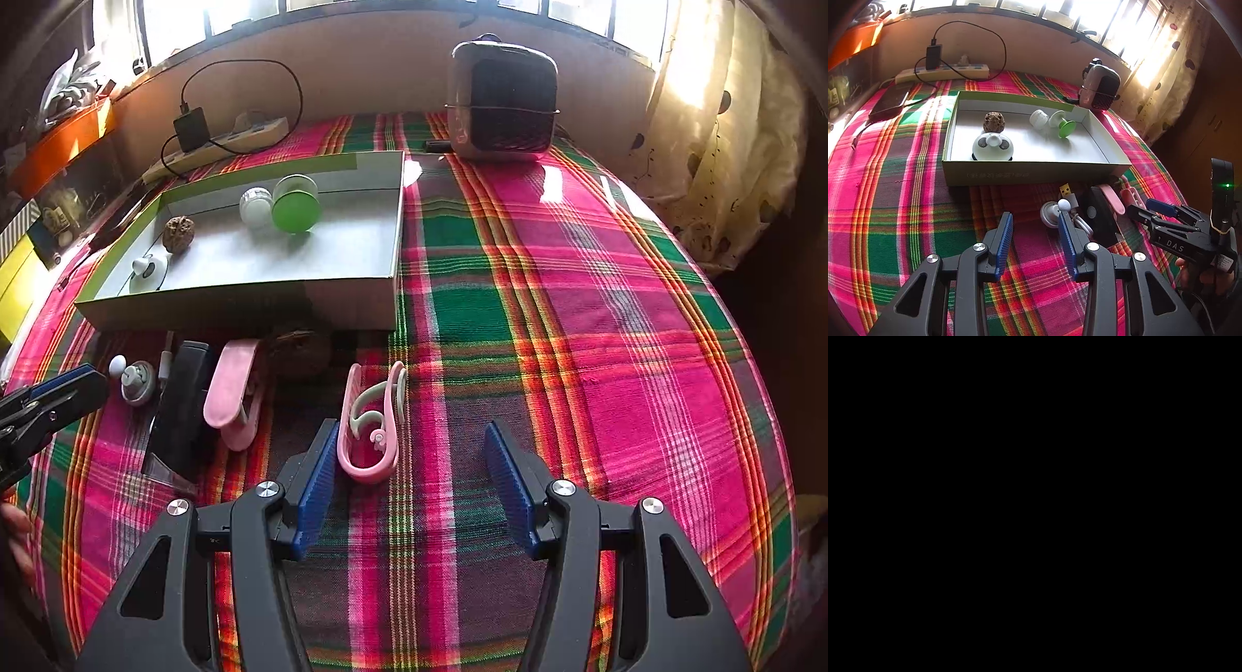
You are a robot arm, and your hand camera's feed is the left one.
Of point 292,502 and point 614,411, the one farther from the camera is point 614,411.
The segment joining point 490,292 and the plaid cloth located at 570,321 has a length of 4.7 cm.
Relative to the camera, point 379,572 sits at a depth of 9.4 cm.
The extra depth of point 646,260 over the plaid cloth located at 570,321 is 3.8 cm.
Going straight from point 384,200 to point 379,572 covers 23.3 cm.
Taking depth into account, point 292,502 and point 614,411 are 13.9 cm apart.
From where the picture was taken, point 490,292 is about 17.0 cm away.
